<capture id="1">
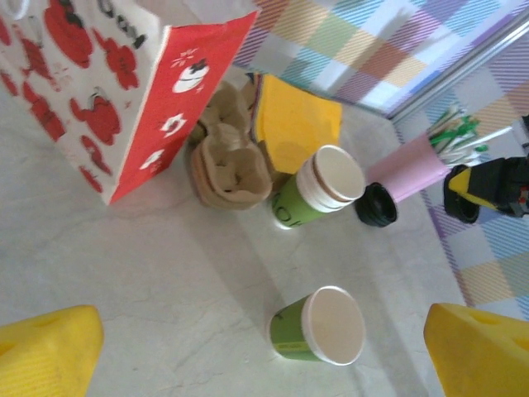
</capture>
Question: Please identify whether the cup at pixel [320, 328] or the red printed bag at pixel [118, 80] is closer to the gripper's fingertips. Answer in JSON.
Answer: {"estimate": "red printed bag"}

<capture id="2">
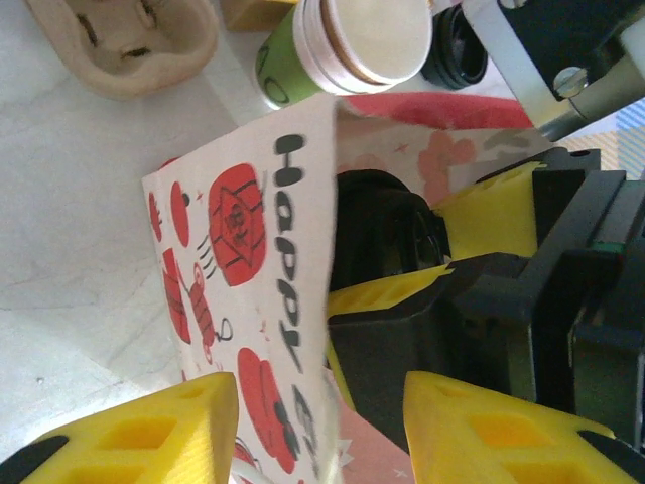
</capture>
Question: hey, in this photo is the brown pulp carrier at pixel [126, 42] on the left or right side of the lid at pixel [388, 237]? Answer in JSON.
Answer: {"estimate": "left"}

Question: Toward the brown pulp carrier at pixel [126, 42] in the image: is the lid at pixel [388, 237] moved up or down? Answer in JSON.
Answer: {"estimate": "up"}

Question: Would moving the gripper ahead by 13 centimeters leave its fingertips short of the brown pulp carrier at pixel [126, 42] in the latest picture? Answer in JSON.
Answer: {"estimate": true}

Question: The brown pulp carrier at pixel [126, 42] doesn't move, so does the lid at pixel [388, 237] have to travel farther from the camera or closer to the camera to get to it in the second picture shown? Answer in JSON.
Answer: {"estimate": "farther"}

